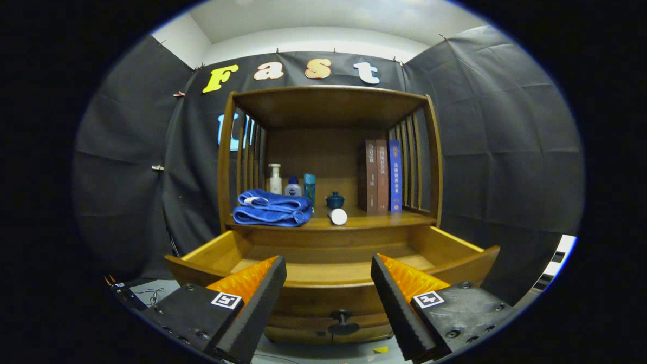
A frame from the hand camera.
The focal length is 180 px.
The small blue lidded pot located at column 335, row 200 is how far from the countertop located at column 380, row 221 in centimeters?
roughly 21.5cm
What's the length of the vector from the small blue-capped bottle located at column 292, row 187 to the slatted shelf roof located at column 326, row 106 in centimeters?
roughly 32.6cm
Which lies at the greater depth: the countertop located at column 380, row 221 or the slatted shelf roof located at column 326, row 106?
the slatted shelf roof
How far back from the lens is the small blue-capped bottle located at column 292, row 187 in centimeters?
roughly 60.6cm
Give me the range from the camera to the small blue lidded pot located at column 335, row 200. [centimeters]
roughly 59.6cm
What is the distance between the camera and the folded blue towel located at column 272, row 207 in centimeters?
roughly 39.3cm
